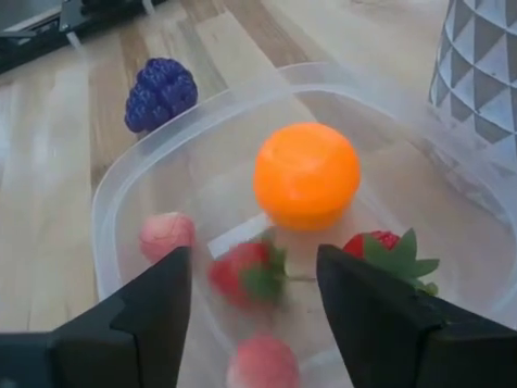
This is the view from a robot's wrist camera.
Query: Toward the orange ball @ (309, 167) in the image: is the pink ball @ (168, 229) moved up or down?
a: down b: up
Result: b: up
Query: Is the width of the orange ball @ (309, 167) small enough for fingers that open to 3.8 inches?
a: No b: Yes
Result: b: Yes
Query: To be centred horizontally in the shot, must the pink ball @ (168, 229) move to the right or to the left?
a: left b: right
Result: b: right
Query: If the robot picked up the orange ball @ (309, 167), would it need to carry it left or right to reach the pink ball @ (168, 229)?
a: right b: left
Result: b: left
